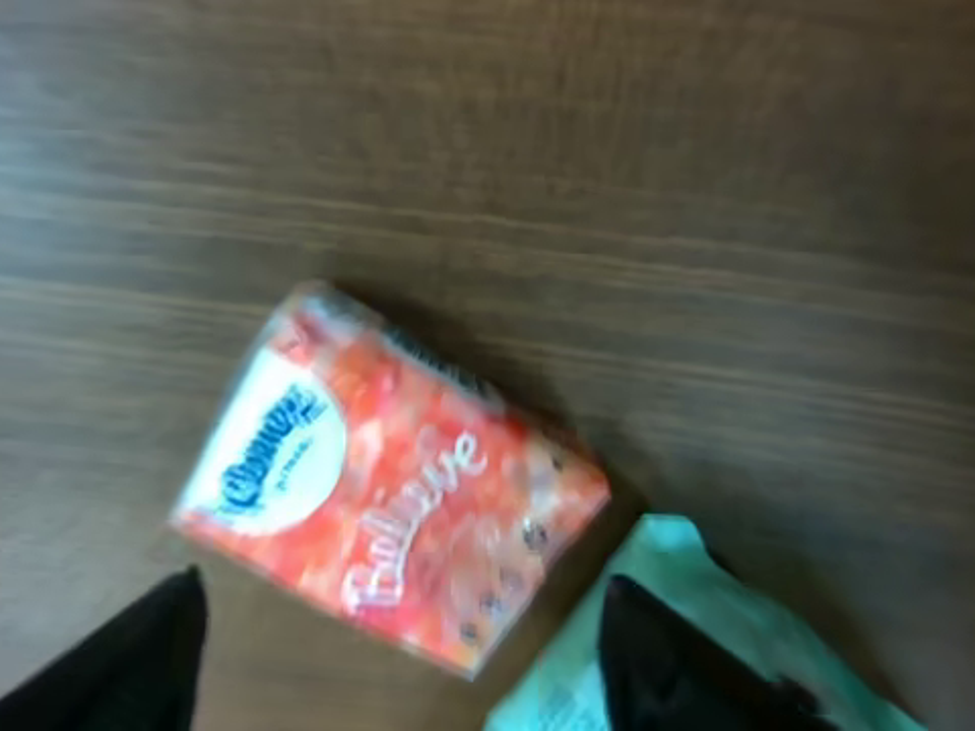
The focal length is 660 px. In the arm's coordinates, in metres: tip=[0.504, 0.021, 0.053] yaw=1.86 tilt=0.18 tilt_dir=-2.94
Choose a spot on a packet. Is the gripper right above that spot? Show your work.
Packet: pixel (378, 488)
Where the gripper would land: (399, 504)
Gap right in the picture ≈ -0.003 m
Gap up in the picture ≈ 0.003 m
Picture right, in the arm's axes = (cos(yaw), sin(yaw)) = (cos(1.86), sin(1.86)) = (-0.285, 0.958)
Picture up, in the arm's axes = (-sin(yaw), cos(yaw)) = (-0.958, -0.285)
Move = gap right · picture right + gap up · picture up = -0.003 · (-0.285, 0.958) + 0.003 · (-0.958, -0.285) = (-0.002, -0.004) m
Target = tip + move = (0.504, 0.021) + (-0.002, -0.004) = (0.502, 0.017) m
Distance to move = √((-0.002)² + (-0.004)²) = 0.004 m
Lined up (within 0.02 m)? 0.004 < 0.02, so yes
